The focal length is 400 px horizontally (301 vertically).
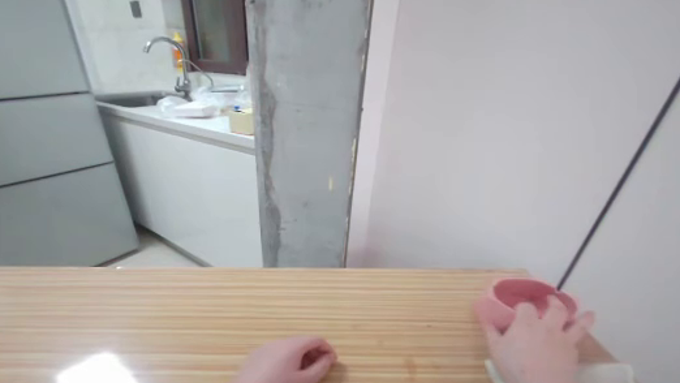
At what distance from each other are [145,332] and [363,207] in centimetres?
50.6

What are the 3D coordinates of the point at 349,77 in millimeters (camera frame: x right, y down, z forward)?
(10, -230, 652)

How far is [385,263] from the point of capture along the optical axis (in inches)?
33.37

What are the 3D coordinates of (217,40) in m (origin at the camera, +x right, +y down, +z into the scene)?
(-0.624, -1.000, 2.067)

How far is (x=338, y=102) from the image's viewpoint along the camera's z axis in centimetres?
68.3

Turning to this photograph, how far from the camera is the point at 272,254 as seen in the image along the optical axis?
1.007 m

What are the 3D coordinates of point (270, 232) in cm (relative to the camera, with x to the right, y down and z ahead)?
(-17.2, 13.5, 96.9)

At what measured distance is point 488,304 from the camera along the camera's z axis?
0.485 metres

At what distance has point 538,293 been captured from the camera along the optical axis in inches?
20.38

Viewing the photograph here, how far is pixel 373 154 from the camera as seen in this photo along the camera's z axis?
2.492ft

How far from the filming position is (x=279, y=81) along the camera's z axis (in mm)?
754

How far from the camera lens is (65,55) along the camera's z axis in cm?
122.2

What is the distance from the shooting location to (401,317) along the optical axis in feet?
1.685
